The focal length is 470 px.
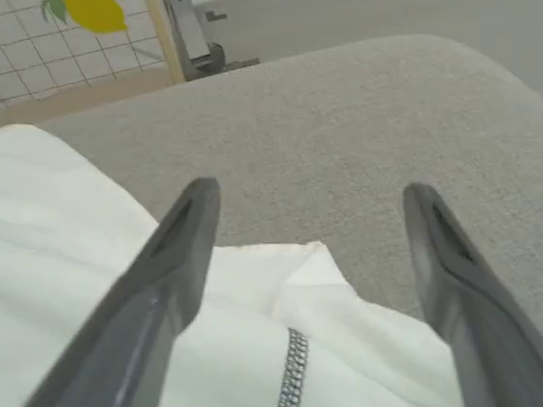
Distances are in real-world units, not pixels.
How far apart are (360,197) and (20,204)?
20.6 centimetres

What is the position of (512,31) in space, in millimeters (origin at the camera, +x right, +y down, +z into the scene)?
(496, -352, 913)

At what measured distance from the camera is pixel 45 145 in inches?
12.90

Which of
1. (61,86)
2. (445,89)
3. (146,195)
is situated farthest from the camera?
(61,86)

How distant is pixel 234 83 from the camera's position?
377 millimetres

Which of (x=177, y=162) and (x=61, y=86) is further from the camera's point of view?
(x=61, y=86)

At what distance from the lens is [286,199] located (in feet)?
0.982

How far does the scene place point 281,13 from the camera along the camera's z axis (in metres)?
1.045

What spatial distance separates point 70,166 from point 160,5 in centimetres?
56.1

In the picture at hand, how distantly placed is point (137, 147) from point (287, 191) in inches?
4.56

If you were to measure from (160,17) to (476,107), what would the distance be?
61.8 cm

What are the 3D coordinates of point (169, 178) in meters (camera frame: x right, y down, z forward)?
(-0.067, -0.017, 0.317)

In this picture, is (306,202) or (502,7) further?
(502,7)

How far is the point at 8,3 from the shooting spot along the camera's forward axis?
715mm

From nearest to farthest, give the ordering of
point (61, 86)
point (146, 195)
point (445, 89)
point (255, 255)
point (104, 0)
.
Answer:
point (255, 255) → point (146, 195) → point (445, 89) → point (104, 0) → point (61, 86)

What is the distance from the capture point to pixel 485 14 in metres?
0.957

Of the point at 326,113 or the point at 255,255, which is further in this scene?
the point at 326,113

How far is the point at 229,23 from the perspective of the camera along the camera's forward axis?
3.430 ft

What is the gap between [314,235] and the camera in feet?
0.923

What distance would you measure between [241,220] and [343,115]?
11.7 centimetres

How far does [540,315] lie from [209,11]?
3.066 ft

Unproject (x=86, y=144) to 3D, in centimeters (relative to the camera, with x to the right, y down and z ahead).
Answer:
(-13.3, -4.3, 34.6)

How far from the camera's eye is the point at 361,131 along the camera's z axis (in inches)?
13.15
